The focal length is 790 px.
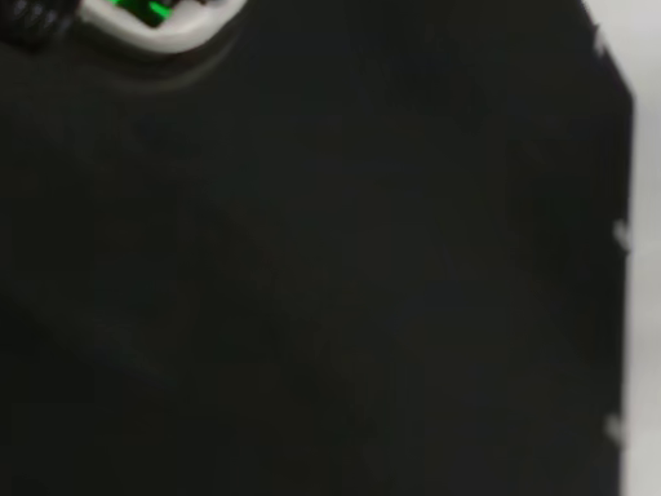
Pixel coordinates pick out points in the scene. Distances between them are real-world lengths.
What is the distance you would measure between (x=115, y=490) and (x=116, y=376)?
0.050 meters

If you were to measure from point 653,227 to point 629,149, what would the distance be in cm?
13.6

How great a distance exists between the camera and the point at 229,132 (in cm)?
45.2

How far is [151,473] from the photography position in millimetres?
366

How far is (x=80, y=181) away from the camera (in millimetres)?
368

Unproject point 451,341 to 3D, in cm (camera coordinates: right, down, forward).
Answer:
(9.2, 7.1, 59.7)

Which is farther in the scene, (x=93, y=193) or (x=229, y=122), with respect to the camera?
(x=229, y=122)

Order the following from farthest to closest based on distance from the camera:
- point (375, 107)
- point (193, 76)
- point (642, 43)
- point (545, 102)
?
point (642, 43)
point (545, 102)
point (375, 107)
point (193, 76)

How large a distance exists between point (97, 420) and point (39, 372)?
0.035 metres

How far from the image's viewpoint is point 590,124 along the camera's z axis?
949mm

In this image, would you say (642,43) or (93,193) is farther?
(642,43)

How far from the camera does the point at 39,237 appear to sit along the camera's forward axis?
1.138ft

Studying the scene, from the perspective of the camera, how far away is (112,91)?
1.289 ft

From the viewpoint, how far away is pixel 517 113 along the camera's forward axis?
0.783 meters

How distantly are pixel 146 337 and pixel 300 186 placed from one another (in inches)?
6.13

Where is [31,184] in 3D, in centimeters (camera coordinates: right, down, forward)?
(-13.0, -2.8, 34.9)

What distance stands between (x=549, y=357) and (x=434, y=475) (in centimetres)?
23.3

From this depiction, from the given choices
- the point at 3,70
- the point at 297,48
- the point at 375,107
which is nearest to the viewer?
the point at 3,70

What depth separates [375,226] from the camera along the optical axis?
21.59 inches

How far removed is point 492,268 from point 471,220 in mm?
47

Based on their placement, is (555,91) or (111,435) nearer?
(111,435)

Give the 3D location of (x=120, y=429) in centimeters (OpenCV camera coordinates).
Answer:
(-9.5, 8.2, 35.8)

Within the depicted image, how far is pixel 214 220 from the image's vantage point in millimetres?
430
